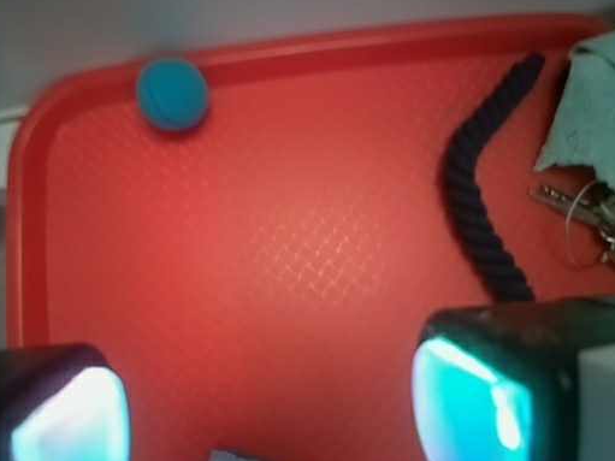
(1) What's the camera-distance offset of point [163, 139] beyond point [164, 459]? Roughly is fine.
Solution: Roughly 0.03 m farther from the camera.
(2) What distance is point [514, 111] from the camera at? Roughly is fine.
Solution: Roughly 0.25 m from the viewpoint.
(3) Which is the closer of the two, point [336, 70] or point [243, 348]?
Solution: I'd say point [243, 348].
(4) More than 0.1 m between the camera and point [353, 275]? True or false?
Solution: True.
